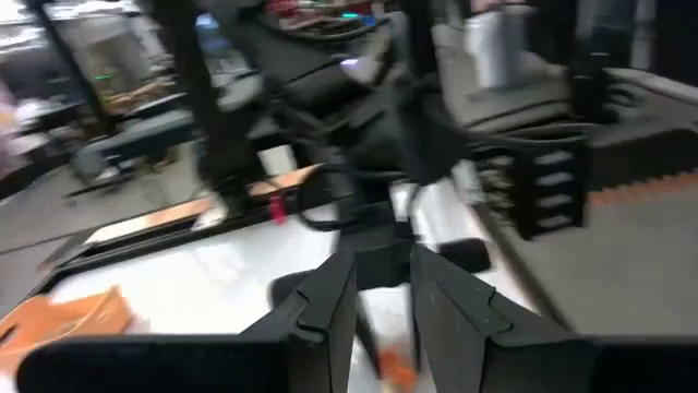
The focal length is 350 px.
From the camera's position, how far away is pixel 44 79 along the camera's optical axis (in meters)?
3.365

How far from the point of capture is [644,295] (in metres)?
1.185

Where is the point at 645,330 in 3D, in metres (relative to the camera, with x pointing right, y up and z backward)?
(0.916, -0.408, -1.094)

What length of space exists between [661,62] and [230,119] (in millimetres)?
2858

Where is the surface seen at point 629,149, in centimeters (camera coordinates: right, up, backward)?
(144.9, 26.5, -182.5)

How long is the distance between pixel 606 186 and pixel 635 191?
11.0 cm

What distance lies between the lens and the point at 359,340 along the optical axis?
0.298m

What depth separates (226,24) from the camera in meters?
0.314

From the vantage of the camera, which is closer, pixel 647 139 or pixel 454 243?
pixel 454 243

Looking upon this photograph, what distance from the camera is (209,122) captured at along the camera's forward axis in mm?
514

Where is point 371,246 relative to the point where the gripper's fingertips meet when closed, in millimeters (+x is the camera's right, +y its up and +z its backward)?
(3, -12, -131)

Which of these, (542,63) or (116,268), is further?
(542,63)

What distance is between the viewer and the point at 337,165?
11.35 inches

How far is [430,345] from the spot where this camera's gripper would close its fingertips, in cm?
2.9

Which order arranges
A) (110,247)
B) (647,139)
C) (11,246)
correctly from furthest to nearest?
1. (11,246)
2. (647,139)
3. (110,247)

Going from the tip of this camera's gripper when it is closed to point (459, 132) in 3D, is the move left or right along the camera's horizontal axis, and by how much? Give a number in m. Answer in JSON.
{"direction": "right", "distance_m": 0.062}

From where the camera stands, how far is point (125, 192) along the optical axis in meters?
3.653

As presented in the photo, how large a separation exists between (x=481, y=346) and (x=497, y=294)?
0.016 m

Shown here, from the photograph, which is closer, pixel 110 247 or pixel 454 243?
pixel 454 243

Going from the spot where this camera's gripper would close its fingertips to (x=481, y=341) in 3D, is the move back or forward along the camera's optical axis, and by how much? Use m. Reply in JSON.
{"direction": "back", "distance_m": 0.049}

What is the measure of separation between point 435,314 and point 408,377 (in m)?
0.251

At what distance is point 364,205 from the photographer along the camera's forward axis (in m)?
0.290

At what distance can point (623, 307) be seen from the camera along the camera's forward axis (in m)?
1.173

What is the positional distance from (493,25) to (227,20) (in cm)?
304.4

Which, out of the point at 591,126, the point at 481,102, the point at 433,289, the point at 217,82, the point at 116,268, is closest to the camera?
the point at 433,289

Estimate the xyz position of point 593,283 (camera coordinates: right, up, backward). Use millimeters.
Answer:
(882, -305, -1278)

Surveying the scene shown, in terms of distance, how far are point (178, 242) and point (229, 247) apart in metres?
0.123
